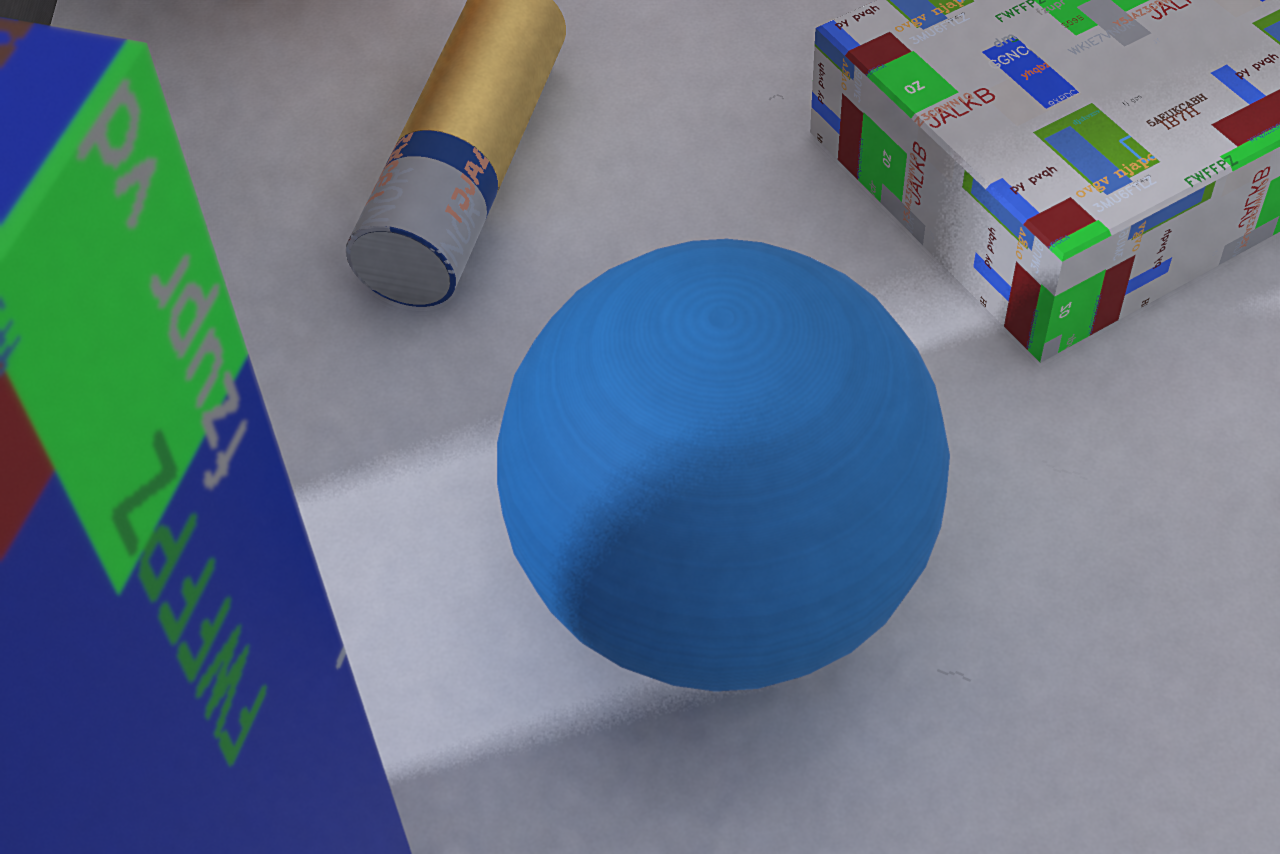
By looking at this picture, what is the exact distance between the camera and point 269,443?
0.155 m

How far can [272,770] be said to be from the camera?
171mm

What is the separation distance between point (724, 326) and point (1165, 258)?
113 mm

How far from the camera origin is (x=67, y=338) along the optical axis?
11.9 cm

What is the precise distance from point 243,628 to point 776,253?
12.2 centimetres

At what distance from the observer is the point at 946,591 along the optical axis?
29.5 cm

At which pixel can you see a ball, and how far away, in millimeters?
(722,465), 237 millimeters

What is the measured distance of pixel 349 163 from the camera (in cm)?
35.9

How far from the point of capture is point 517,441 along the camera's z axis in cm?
25.5

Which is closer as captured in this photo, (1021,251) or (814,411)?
(814,411)

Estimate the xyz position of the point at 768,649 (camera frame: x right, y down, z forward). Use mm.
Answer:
(18, 30, 249)

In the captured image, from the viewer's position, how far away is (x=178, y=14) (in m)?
0.389

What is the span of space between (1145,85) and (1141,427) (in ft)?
0.203

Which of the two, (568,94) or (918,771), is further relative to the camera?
(568,94)

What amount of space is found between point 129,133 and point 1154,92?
0.241m

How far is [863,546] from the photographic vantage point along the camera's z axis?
9.62 inches

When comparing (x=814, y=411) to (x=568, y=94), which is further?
(x=568, y=94)

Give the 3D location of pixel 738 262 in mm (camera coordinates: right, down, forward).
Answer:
(14, -23, 253)
